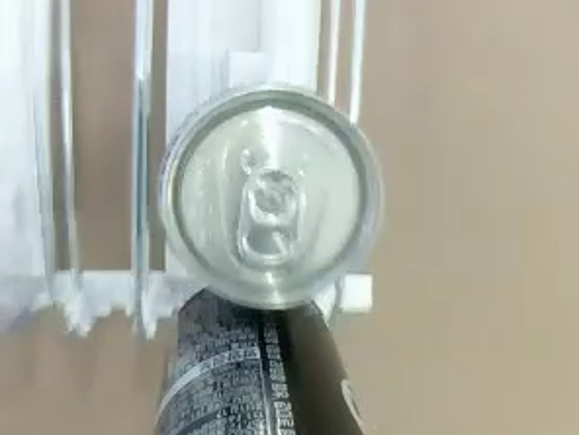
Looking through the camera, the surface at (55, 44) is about 296 mm away.
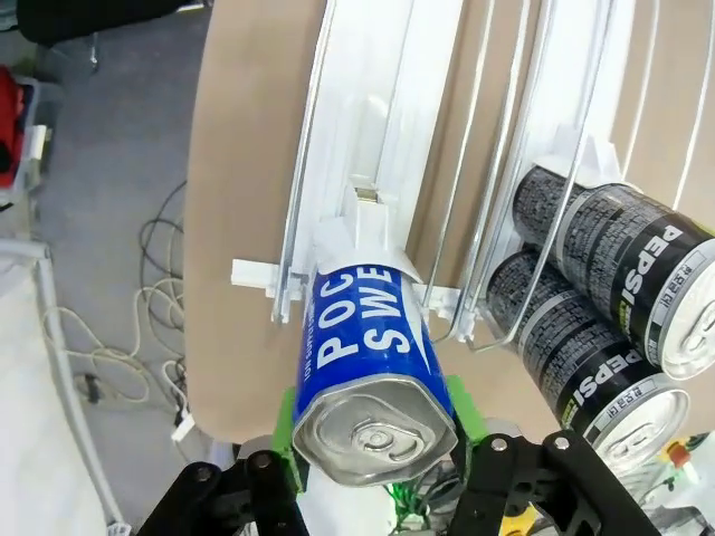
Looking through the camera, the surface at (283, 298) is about 237 mm away.
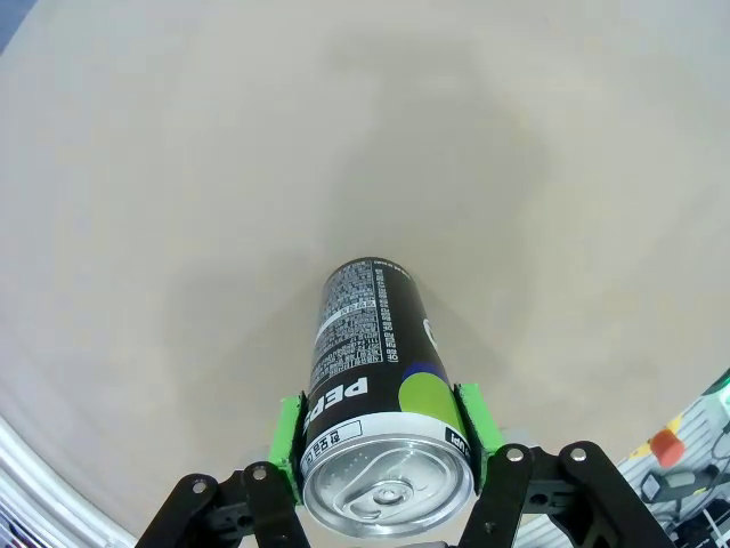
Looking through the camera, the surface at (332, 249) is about 236 mm away.
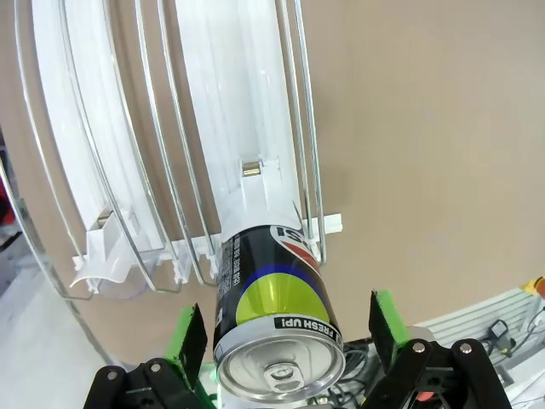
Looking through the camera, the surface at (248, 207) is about 191 mm away.
